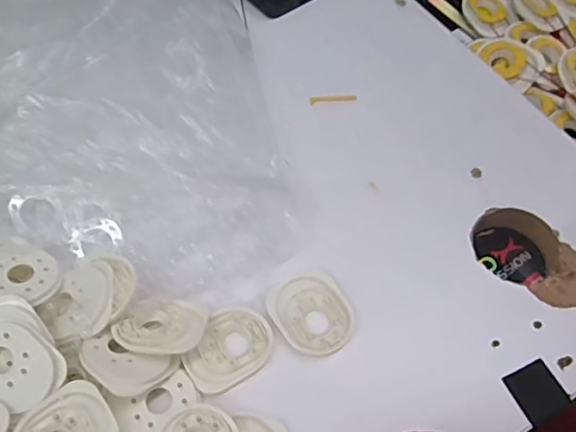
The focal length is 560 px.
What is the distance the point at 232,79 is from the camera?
0.44m

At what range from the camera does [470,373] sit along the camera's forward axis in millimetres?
351

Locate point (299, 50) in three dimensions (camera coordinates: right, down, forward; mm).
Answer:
(10, -149, 509)

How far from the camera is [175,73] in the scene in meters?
0.42

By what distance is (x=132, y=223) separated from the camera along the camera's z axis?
0.39 metres

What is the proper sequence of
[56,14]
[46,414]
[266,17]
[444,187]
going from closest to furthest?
[46,414] → [56,14] → [444,187] → [266,17]

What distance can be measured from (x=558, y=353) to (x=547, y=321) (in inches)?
0.89

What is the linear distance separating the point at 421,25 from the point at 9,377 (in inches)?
17.53

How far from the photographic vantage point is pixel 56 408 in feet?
1.04

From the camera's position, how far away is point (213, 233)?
39.5cm

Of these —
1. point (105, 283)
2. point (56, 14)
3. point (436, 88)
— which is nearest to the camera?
point (105, 283)

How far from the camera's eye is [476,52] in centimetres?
52.7

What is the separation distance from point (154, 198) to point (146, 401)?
0.475ft

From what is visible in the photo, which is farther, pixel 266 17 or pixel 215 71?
pixel 266 17

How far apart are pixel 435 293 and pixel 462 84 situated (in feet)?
0.66

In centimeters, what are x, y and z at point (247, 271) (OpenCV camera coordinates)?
(-2.8, 3.9, 38.2)

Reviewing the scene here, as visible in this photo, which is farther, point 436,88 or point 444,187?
point 436,88

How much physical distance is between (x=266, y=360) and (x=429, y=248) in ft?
0.46

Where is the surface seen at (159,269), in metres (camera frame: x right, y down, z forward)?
(-0.088, 0.037, 0.376)

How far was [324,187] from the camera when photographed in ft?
1.41

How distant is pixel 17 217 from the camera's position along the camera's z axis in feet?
1.22

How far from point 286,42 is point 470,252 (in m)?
0.26
